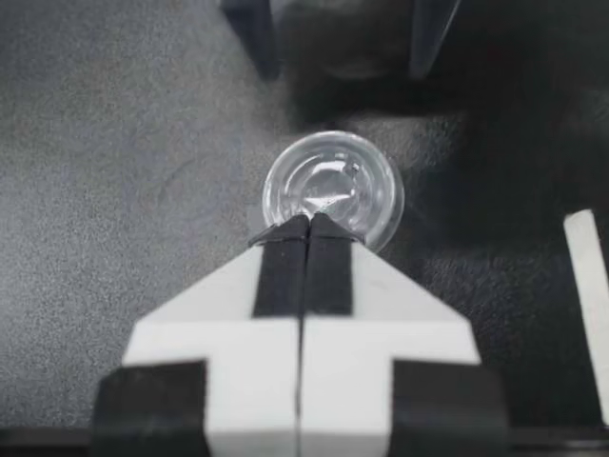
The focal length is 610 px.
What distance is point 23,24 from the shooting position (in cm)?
30.4

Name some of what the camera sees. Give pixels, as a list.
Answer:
- cup (332, 181)

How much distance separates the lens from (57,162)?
10.73 inches

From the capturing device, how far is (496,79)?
22.9 centimetres

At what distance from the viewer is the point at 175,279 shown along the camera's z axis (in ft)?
0.79

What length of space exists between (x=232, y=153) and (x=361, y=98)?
57 millimetres

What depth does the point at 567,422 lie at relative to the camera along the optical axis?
0.627 feet

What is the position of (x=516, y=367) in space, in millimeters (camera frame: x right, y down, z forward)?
(71, 43, 200)

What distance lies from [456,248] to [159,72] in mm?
153

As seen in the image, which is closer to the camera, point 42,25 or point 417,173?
point 417,173

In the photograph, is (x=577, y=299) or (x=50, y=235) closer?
(x=577, y=299)

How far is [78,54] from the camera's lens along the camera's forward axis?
0.29 meters

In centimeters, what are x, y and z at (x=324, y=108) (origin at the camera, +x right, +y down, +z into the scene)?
(0.9, -5.2, 24.4)

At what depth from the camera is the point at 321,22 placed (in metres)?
0.26

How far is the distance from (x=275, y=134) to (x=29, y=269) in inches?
4.76

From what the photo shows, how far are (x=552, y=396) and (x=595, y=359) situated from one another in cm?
1.8

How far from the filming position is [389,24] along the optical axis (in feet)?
0.81
